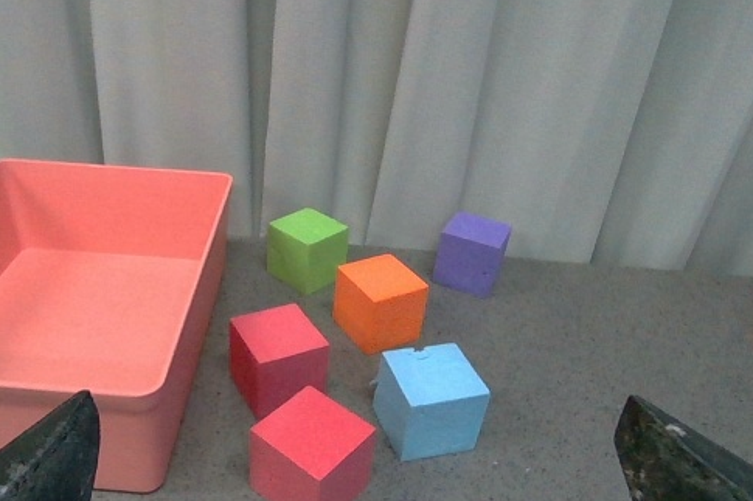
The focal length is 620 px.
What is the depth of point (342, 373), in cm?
54.1
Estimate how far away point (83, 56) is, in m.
0.668
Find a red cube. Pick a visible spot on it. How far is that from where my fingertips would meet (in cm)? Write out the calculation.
Where the fingertips would meet: pixel (358, 414), depth ~ 10.2 cm
Red cube: pixel (312, 447), depth ~ 38.8 cm
Ahead = object depth - fingertip depth = 38.8 - 10.2 = 28.6 cm
Right of the fingertips ~ 0.1 cm
Down from the fingertips ~ 7.2 cm
Distance = sqrt(ahead**2 + right**2 + down**2) = sqrt(28.6**2 + 0.1**2 + 7.2**2) = 29.5 cm
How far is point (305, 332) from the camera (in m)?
0.487
